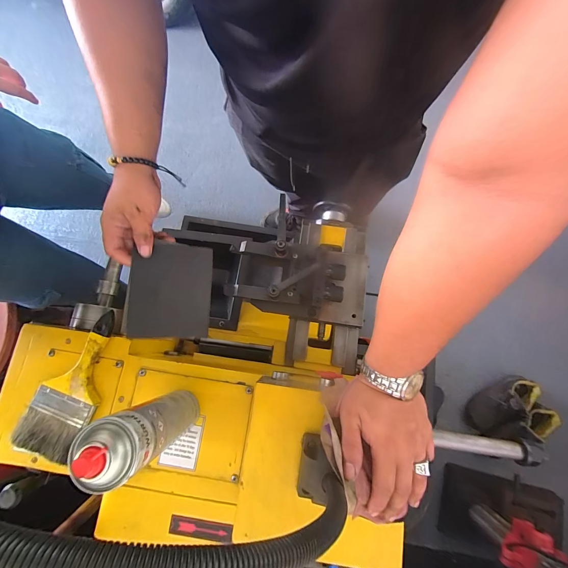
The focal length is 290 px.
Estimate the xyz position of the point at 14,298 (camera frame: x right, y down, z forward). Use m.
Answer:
(-0.602, 0.032, 0.643)

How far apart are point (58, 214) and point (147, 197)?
129.3 cm

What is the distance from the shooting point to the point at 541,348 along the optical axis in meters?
1.306

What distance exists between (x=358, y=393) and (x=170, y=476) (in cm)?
32.4

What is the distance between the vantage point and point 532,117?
15.1 centimetres

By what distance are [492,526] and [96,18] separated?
149.5cm

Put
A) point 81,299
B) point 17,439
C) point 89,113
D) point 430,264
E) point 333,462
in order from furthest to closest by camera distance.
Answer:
point 89,113
point 81,299
point 17,439
point 333,462
point 430,264

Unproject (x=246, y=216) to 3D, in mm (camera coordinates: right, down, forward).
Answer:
(-174, -314, 1337)

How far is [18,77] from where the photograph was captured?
0.484 meters

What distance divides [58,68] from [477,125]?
222.6cm

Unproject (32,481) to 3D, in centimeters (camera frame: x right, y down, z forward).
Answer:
(-38.3, 30.1, 43.8)

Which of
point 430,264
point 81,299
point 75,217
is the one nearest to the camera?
point 430,264

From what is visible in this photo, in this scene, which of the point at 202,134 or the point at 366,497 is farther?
the point at 202,134

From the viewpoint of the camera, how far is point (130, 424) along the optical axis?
28.1 centimetres

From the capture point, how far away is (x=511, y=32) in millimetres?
148

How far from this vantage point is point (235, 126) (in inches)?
23.13

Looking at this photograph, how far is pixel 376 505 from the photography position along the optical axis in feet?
1.015

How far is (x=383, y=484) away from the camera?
301 millimetres

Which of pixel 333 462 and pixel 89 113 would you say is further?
pixel 89 113

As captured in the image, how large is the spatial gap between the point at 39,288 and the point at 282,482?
698mm

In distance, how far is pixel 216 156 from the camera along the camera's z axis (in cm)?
140.4

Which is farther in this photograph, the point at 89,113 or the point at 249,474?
the point at 89,113

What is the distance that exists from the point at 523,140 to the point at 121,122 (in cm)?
41.0
